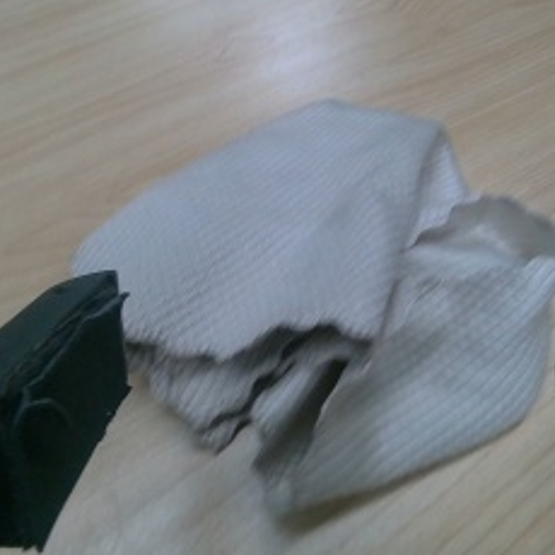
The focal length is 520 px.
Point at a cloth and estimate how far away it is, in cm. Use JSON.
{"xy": [339, 283], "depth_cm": 12.8}
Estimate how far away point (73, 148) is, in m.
0.210
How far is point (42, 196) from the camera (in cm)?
19.6
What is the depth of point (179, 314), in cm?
14.4
